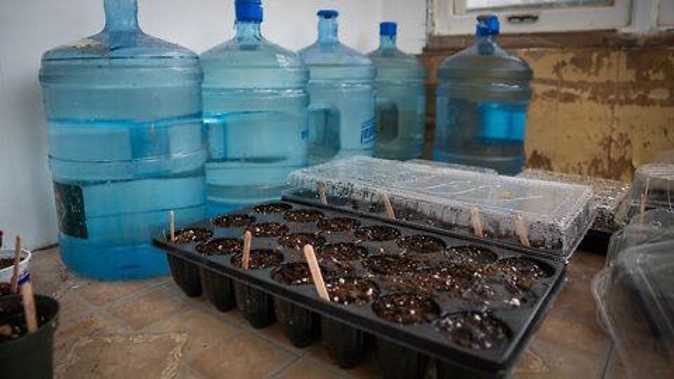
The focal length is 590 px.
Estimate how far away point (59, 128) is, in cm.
101.4
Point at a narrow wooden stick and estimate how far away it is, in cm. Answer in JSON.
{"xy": [16, 266], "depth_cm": 77.9}
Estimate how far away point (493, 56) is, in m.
1.540
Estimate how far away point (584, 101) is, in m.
1.481
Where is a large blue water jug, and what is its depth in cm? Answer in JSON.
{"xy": [483, 104], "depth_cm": 161.8}
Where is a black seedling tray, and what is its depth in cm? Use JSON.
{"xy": [428, 223], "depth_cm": 103.4}
